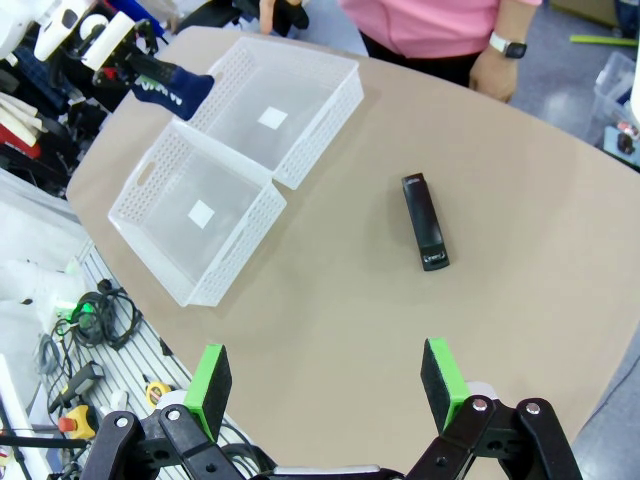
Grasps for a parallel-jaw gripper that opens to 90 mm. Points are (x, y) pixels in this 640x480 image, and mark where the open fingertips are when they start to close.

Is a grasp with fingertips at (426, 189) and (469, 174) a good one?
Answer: No

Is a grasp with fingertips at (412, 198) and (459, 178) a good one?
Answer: No

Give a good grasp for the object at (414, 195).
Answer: [[406, 229], [445, 218]]

